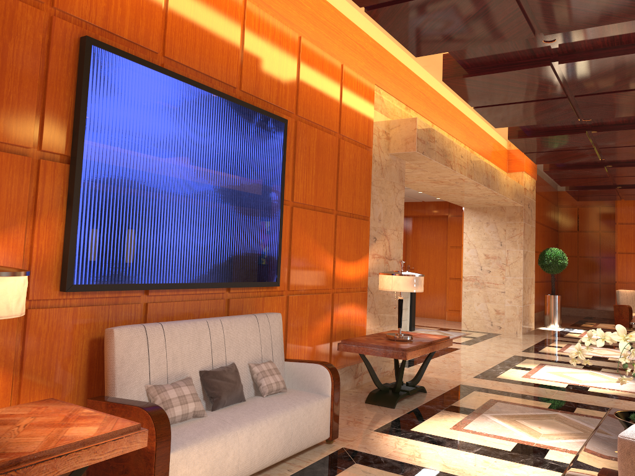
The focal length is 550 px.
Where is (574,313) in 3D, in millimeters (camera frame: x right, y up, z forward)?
(8138, -3081, 17398)

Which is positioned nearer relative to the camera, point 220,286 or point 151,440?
point 151,440

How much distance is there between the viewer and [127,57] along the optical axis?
3364 millimetres

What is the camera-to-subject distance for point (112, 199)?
327 cm

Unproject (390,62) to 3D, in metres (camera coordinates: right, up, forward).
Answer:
(0.91, 1.92, 6.85)

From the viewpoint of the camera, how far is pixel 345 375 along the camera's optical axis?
5.86 metres

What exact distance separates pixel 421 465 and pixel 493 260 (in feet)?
29.3

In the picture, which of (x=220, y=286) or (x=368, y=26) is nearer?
(x=220, y=286)

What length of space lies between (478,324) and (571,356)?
9.72m

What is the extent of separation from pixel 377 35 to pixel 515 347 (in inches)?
240

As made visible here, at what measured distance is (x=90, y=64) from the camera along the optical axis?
3155 mm

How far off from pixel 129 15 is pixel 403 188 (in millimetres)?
4502

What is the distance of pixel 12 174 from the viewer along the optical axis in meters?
2.82

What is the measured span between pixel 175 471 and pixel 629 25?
4644 mm

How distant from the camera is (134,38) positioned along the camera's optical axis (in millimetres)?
3482

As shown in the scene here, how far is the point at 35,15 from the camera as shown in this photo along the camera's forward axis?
293 centimetres

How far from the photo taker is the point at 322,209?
5448 mm

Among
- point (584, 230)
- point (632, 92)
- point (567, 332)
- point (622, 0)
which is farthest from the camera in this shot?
point (584, 230)

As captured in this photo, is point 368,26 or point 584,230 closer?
point 368,26

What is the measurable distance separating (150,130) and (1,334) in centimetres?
147

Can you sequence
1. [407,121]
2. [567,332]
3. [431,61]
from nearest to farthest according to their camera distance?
[407,121]
[431,61]
[567,332]

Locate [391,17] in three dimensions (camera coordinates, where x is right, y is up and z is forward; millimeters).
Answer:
(578, 1553, 4285)

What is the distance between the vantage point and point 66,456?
2109 mm
